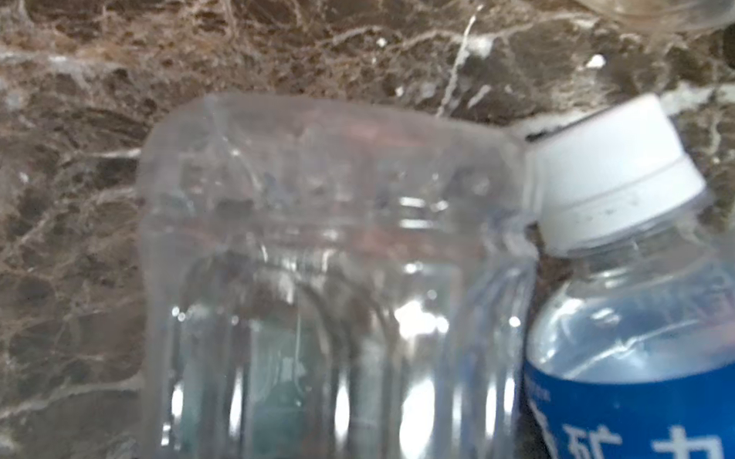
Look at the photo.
Query: Is point x=715, y=449 nearer than 2in to the camera or not? Reply YES or NO.
Result: NO
Query: Is point x=188, y=99 nearer than 3in to the camera or not? Reply YES or NO.
Result: NO
Query: Is point x=105, y=18 nearer than 10in to the camera or not? Reply YES or NO.
Result: YES
Query: Is point x=447, y=33 nearer than 2.7in to the camera or not? Reply YES or NO.
Result: NO
Query: Is point x=116, y=396 nearer than 4in to the camera or not? Reply YES or NO.
Result: NO
Query: Is point x=677, y=421 nearer than 7in to the camera or not? Reply YES or NO.
Result: YES
Query: Range to point x=696, y=153? Measure in inches.
Result: 6.2in
